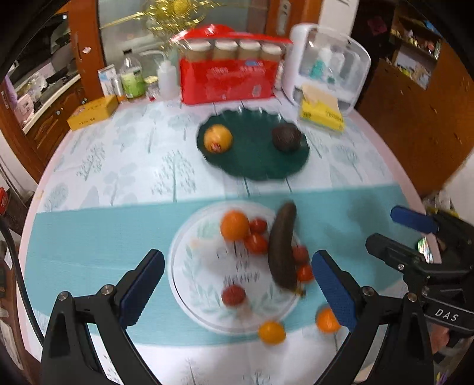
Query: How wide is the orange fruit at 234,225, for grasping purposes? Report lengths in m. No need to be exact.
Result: 0.04 m
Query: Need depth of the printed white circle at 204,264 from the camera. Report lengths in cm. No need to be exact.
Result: 24 cm
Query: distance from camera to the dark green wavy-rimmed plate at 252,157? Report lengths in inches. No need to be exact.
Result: 14 in
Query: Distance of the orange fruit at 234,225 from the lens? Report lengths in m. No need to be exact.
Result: 0.24 m
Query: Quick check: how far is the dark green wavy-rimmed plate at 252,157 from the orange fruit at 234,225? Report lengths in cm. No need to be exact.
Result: 17 cm
